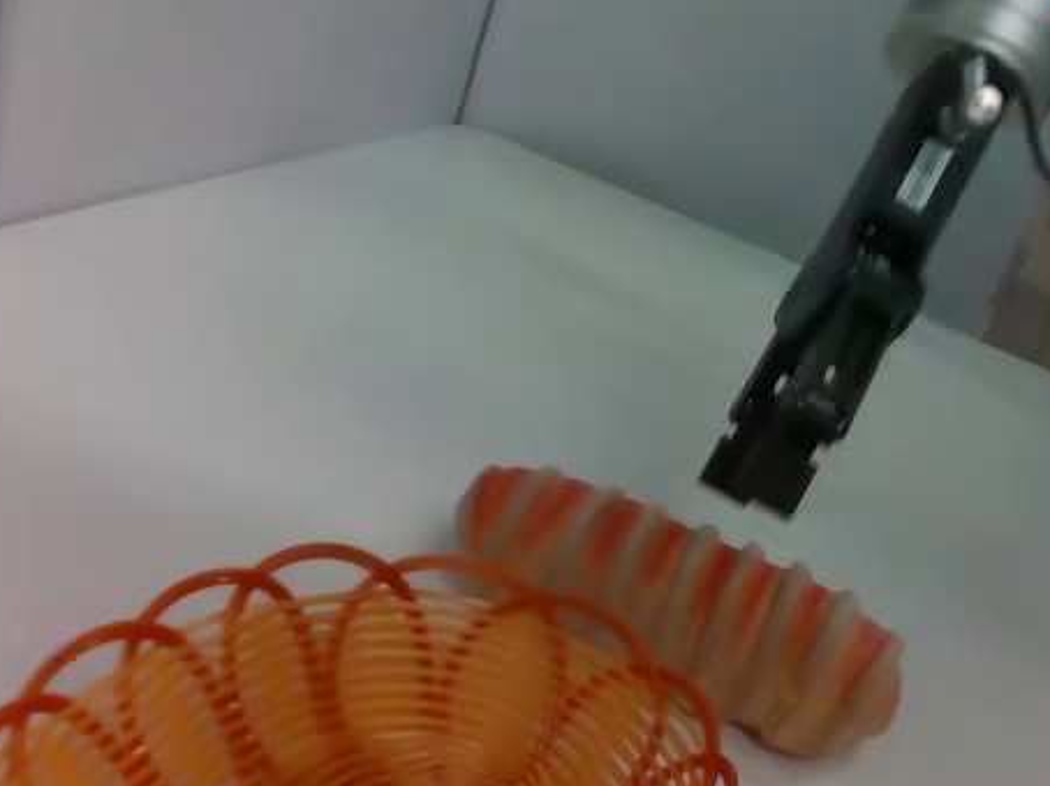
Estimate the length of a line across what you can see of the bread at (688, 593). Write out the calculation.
Real size ≈ 13.3 cm
Edge pixels: (493, 468), (890, 722)
Size in the image = √((890 − 493)² + (722 − 468)²) = 471 px
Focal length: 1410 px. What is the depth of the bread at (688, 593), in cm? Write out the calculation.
Depth = focal length × real size / size in the image = 1410 × 13.3 / 471 = 39.8 cm
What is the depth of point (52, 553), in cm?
37.2
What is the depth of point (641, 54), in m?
0.826
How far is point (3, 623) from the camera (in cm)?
34.2
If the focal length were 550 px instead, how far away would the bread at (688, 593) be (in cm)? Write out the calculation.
Depth = focal length × real size / size in the image = 550 × 13.3 / 471 = 15.5 cm
